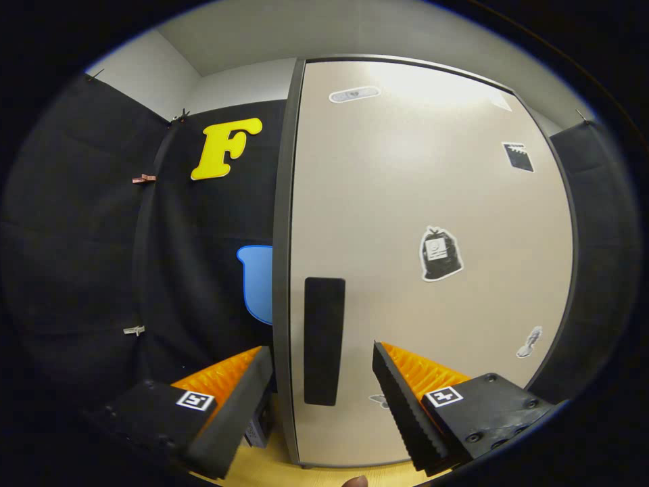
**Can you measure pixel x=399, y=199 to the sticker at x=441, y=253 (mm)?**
69 millimeters

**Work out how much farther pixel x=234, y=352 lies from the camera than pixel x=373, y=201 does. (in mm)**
426 millimeters

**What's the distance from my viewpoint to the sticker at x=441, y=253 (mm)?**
183 millimeters

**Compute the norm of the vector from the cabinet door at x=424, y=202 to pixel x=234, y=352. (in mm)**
754 millimeters

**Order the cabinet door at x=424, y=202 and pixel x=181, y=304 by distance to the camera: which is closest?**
the cabinet door at x=424, y=202

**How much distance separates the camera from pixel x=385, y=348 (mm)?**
131 millimeters

